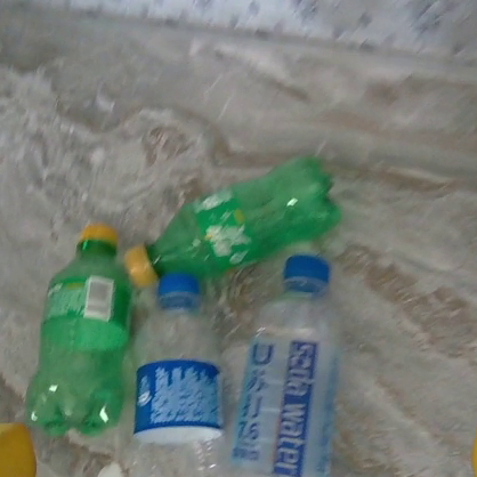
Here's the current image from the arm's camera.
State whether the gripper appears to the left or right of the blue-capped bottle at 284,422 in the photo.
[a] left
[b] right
[a] left

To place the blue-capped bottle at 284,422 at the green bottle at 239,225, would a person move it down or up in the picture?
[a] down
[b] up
[b] up

